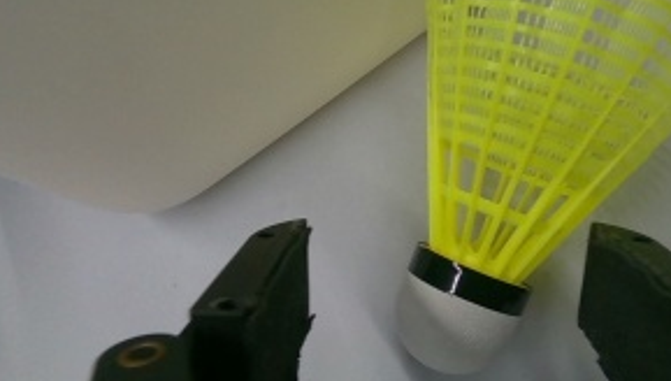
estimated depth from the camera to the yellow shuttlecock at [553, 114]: 9.4 centimeters
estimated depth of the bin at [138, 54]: 10.5 centimeters
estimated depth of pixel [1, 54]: 9.3 centimeters
